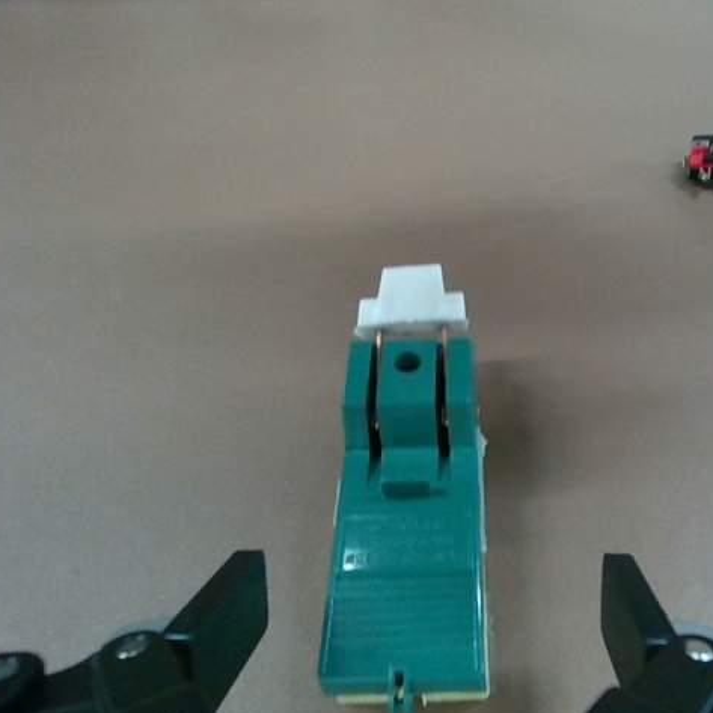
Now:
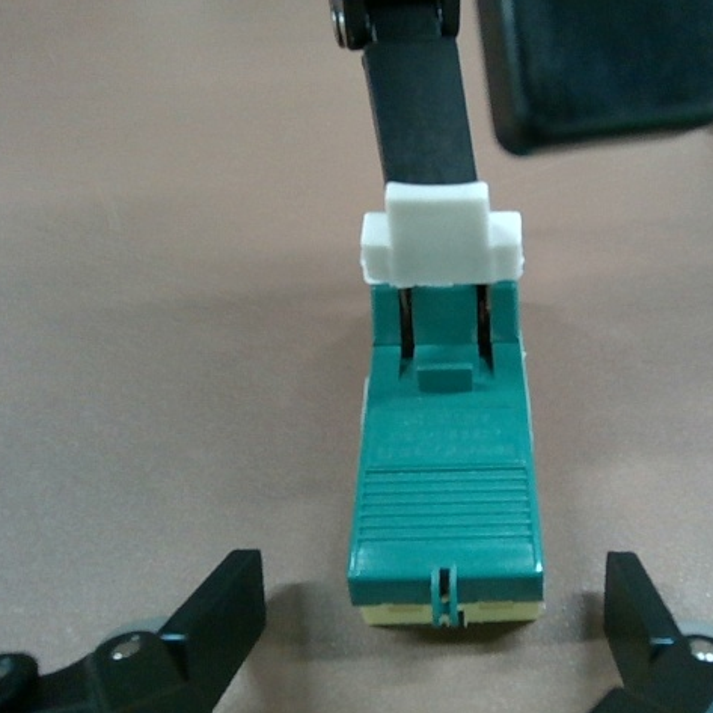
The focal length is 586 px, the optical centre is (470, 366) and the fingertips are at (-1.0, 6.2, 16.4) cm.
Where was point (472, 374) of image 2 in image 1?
[430, 483]
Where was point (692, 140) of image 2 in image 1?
[662, 194]
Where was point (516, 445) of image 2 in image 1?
[466, 550]
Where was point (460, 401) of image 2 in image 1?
[419, 507]
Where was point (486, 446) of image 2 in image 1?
[440, 552]
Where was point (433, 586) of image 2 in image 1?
[389, 687]
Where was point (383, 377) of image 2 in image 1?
[353, 480]
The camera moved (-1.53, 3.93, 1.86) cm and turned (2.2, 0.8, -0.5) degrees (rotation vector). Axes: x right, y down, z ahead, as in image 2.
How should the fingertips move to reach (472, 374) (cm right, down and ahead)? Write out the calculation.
Match in image 1: (430, 483)
Lens distortion: small
Corrected for the turn = (430, 483) rotated by (-2.2, -0.8, 0.5) degrees = (420, 506)
Disparity in y = 506 - 374 = 132 px
Pixels from centre = 506 - 366 = 140 px
Depth = (focal length · move down - pixels from centre · move ahead) / disparity = (586 · 3.93 - 140 · 1.86) / 132 = (2302.98 - 260.4) / 132 = 2042.58 / 132 = 15.5 cm
Right of the camera = (x - centre x) · depth / focal length = (472 - 470) · 15.5 / 586 = 0.1 cm
Down from the camera = (y - centre y) · depth / focal length = (374 - 366) · 15.5 / 586 = 0.2 cm
From the fingertips = (right, down, depth) - fingertips = (0.1, 0.2, 15.5) - (-1.0, 6.2, 16.4) = (1.1, -6.0, -0.9) cm
Between the fingers? no
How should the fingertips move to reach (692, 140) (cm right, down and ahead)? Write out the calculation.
Match in image 1: (662, 194)
Lens distortion: small
Corrected for the turn = (662, 194) rotated by (-2.2, -0.8, 0.5) degrees = (652, 220)
Disparity in y = 220 - 140 = 80 px
Pixels from centre = 220 - 366 = -146 px
Depth = (focal length · move down - pixels from centre · move ahead) / disparity = (586 · 3.93 - (-146) · 1.86) / 80 = (2302.98 - (-271.56)) / 80 = 2574.54 / 80 = 32.2 cm
Right of the camera ≈ 12.3 cm
Down from the camera ≈ -12.5 cm
From the fingertips = (right, down, depth) - fingertips = (12.3, -12.5, 32.2) - (-1.0, 6.2, 16.4) = (13.3, -18.7, 15.8) cm
Between the fingers? no
